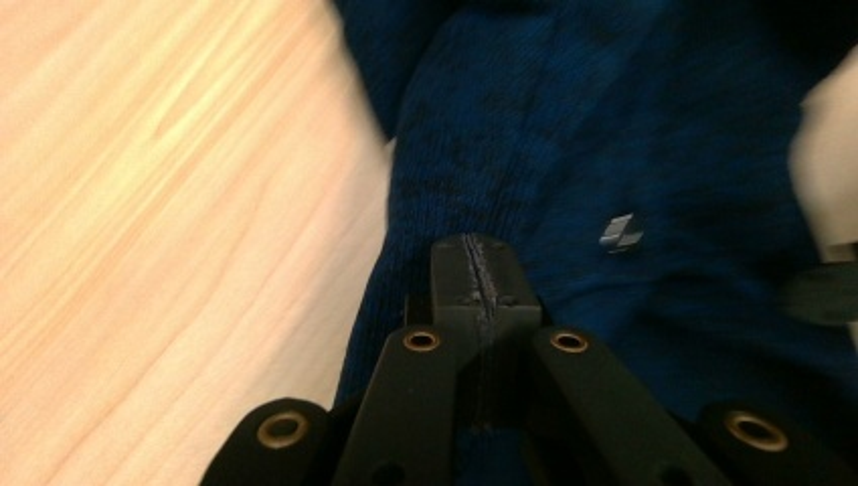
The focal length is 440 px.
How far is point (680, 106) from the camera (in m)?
0.160
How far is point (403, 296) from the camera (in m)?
0.118
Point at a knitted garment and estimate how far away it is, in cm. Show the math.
Location: (575, 112)
Edge pixels: (387, 231), (806, 231)
Apparent size = 806 - 387 = 419 px
Actual size: about 13.3 cm
Distance = focal length * actual size / apparent size = 440 * 13.3 / 419 = 14.0 cm
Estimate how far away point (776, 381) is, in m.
0.126
